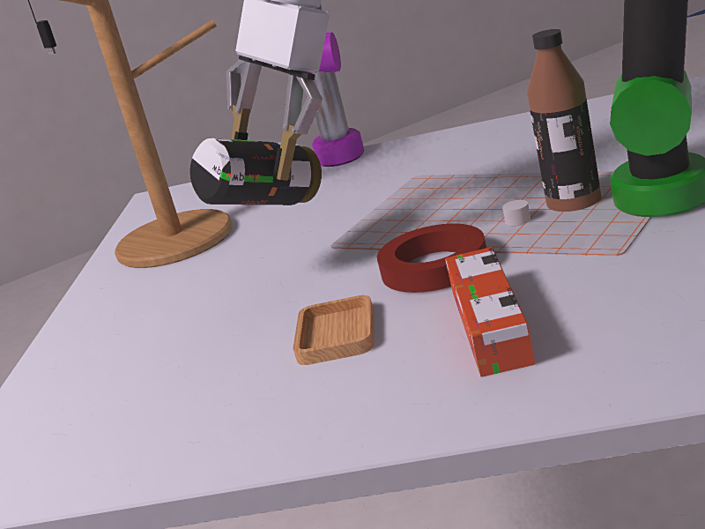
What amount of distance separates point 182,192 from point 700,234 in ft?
2.620

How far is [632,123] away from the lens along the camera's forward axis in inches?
42.68

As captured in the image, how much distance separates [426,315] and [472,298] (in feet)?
0.299

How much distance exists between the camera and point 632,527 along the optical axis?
2.072 metres

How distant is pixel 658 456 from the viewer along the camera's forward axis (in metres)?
2.254

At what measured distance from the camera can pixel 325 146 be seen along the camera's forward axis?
1519 millimetres

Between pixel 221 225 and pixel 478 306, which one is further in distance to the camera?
pixel 221 225

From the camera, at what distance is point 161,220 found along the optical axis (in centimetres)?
137.3

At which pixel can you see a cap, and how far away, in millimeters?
(516, 212), 1173 millimeters

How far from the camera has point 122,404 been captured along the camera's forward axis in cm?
101.8

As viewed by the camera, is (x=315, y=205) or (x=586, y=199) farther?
(x=315, y=205)

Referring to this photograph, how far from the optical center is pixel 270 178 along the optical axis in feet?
3.693

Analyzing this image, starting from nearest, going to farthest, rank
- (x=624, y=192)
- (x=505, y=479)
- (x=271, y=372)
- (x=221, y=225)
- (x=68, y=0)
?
(x=271, y=372) < (x=624, y=192) < (x=68, y=0) < (x=221, y=225) < (x=505, y=479)

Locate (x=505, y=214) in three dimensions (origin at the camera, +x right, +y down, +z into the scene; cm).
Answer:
(16.8, -5.5, 118.3)

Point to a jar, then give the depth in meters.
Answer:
(252,174), 1.108 meters

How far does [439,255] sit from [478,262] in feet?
0.462

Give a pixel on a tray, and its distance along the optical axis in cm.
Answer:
[334, 330], 104.9 cm

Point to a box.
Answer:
[489, 313]

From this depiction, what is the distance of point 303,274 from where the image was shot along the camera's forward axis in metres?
1.201

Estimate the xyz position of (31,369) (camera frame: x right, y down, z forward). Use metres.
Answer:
(-0.340, 0.111, 1.139)

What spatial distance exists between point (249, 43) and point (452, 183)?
0.348 m
